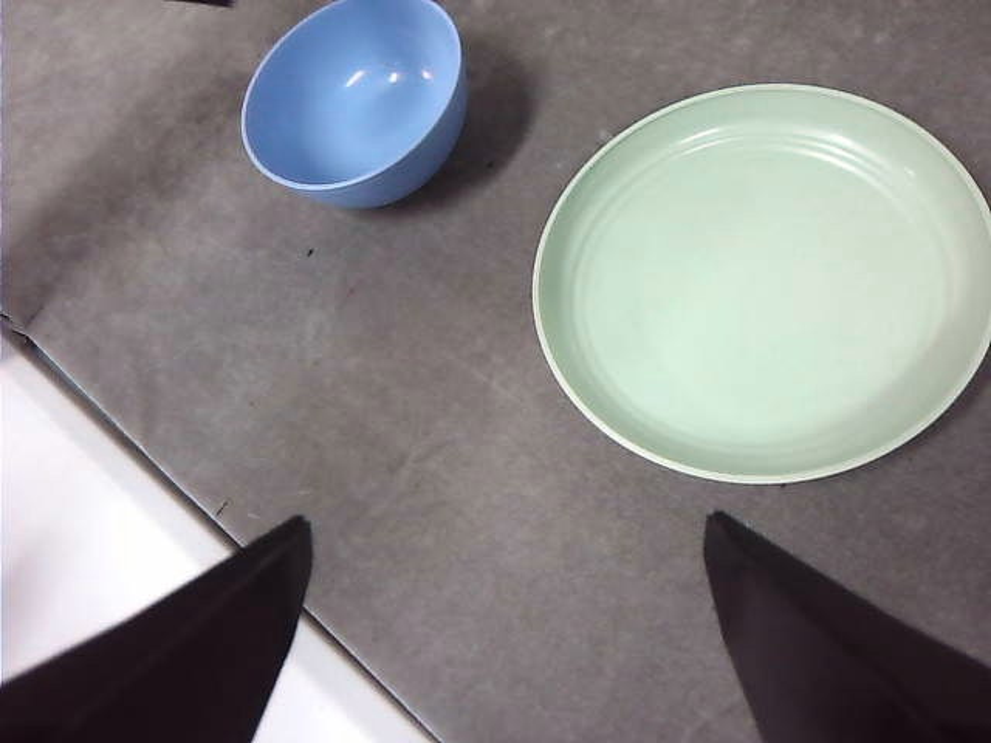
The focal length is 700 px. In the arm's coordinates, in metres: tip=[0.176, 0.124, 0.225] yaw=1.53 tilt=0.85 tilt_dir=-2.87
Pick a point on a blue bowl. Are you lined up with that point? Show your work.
Blue bowl: at (352, 115)
Going straight down, the gripper lands at: (659, 630)
Offset right in the picture ≈ -0.166 m
Offset up in the picture ≈ 0.307 m
Picture right, in the arm's axes = (cos(yaw), sin(yaw)) = (cos(1.53), sin(1.53)) = (0.041, 0.999)
Picture up, in the arm's axes = (-sin(yaw), cos(yaw)) = (-0.999, 0.041)
Move = offset right × picture right + offset up × picture up = -0.166 × (0.041, 0.999) + 0.307 × (-0.999, 0.041) = (-0.313, -0.153) m
Target = tip + move = (0.176, 0.124) + (-0.313, -0.153) = (-0.137, -0.029) m
Length of the move = √((-0.313)² + (-0.153)²) = 0.348 m
Lined up (within 0.02 m)? 0.348 ≥ 0.02, so no
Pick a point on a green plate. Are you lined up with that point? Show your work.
Green plate: at (762, 274)
Going straight down, the gripper lands at: (659, 630)
Offset right in the picture ≈ 0.063 m
Offset up in the picture ≈ 0.159 m
Picture right, in the arm's axes = (cos(yaw), sin(yaw)) = (cos(1.53), sin(1.53)) = (0.041, 0.999)
Picture up, in the arm's axes = (-sin(yaw), cos(yaw)) = (-0.999, 0.041)
Move = offset right × picture right + offset up × picture up = 0.063 × (0.041, 0.999) + 0.159 × (-0.999, 0.041) = (-0.156, 0.069) m
Target = tip + move = (0.176, 0.124) + (-0.156, 0.069) = (0.020, 0.193) m
Length of the move = √((-0.156)² + 0.069²) = 0.171 m
Lined up (within 0.02 m)? 0.171 ≥ 0.02, so no
